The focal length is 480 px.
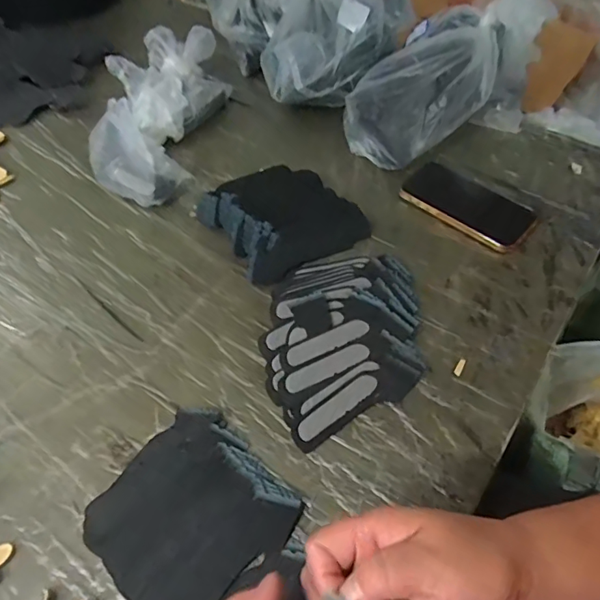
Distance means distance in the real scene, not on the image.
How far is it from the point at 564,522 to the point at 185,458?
0.262m

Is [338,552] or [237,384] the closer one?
[338,552]

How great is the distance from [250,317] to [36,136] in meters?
0.427

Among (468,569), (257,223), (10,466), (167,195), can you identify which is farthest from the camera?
(167,195)

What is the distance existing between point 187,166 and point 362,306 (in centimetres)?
31.0

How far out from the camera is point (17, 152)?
24.64 inches

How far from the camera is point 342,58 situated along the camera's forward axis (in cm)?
58.9

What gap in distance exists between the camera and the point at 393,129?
55.2cm

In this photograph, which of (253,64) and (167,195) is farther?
(253,64)

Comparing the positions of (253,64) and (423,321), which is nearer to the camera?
(423,321)

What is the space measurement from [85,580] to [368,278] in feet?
1.095

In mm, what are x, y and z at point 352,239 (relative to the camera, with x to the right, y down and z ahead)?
(57, -66, 523)

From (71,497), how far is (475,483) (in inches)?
12.22

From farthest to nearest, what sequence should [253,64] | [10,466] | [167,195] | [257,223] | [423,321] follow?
[253,64]
[167,195]
[257,223]
[423,321]
[10,466]

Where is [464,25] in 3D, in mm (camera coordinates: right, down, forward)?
(196, -327, 573)

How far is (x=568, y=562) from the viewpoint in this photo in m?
0.259

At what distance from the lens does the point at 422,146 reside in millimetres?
584

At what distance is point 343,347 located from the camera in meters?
0.424

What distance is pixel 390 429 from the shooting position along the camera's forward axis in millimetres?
398

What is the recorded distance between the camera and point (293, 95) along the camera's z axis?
2.018ft

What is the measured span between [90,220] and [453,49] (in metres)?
0.467

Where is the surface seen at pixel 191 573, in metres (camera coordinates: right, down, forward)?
(-0.075, 0.189, 0.333)

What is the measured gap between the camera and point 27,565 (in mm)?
343
